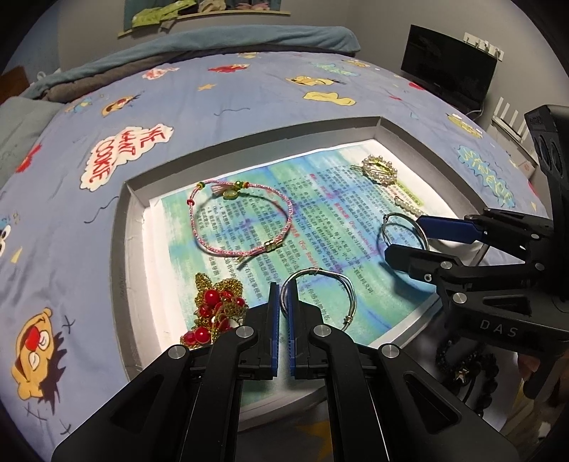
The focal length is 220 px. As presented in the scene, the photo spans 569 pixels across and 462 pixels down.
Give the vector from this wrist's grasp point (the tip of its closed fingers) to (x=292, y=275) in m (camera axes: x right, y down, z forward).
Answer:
(0.005, -0.009, 0.009)

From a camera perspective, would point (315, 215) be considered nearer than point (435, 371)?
No

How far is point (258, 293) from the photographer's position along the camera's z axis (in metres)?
0.132

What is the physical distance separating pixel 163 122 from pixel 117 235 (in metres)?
0.253

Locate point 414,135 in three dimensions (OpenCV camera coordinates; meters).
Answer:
(0.219, -0.168, 0.293)

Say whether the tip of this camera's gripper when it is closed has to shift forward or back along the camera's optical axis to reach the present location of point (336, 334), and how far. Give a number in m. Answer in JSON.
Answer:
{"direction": "back", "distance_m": 0.056}

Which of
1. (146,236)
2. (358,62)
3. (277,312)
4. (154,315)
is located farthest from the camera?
(358,62)

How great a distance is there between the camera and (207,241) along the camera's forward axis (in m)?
0.154

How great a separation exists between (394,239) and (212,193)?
0.521 ft

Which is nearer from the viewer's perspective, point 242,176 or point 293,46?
point 242,176

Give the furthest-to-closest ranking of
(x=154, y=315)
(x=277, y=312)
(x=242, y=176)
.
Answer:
(x=242, y=176) → (x=154, y=315) → (x=277, y=312)

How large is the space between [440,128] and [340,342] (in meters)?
0.492

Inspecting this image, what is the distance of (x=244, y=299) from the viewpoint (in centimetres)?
12.8

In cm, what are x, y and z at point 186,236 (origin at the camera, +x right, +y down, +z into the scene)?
(-7.5, 0.1, 15.6)

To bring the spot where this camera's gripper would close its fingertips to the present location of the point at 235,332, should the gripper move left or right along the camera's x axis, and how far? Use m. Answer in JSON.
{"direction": "left", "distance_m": 0.018}

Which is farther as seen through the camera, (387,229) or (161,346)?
(387,229)

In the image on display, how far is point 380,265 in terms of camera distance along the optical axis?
0.480 ft

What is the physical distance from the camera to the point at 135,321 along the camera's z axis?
0.327 ft

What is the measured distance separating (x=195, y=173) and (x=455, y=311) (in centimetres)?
21.2

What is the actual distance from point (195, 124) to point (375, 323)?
1.055ft

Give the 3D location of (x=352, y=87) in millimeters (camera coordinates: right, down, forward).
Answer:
(168, -365, 432)

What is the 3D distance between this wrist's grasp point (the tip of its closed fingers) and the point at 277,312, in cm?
3.7

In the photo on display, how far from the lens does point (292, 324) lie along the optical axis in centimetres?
8.4

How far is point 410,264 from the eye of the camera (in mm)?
119

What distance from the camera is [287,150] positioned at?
20.9 centimetres

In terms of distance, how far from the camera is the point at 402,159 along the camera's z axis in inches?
8.86

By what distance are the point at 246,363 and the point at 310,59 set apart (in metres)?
0.931
